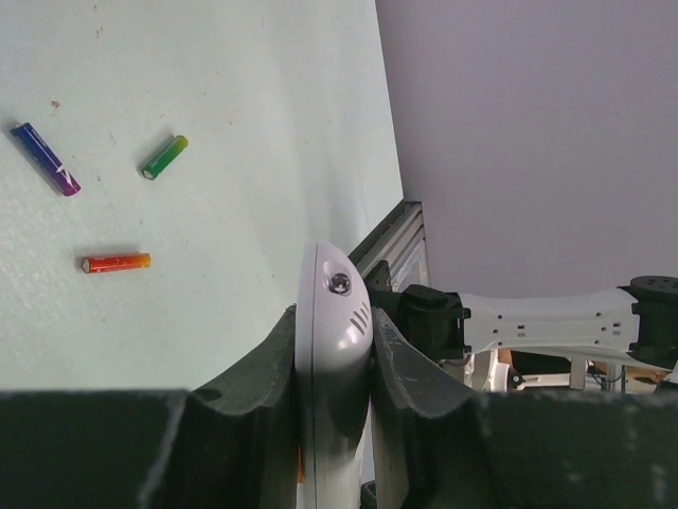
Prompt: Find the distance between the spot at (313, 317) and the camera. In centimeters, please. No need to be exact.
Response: 10 centimeters

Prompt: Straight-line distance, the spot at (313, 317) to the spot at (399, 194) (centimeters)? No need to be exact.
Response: 66 centimeters

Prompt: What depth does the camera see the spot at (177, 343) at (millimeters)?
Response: 322 millimeters

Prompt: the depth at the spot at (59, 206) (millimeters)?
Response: 243 millimeters

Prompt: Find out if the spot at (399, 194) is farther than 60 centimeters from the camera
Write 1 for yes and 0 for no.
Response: 1

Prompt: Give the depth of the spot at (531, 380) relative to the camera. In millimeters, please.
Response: 1474 millimeters

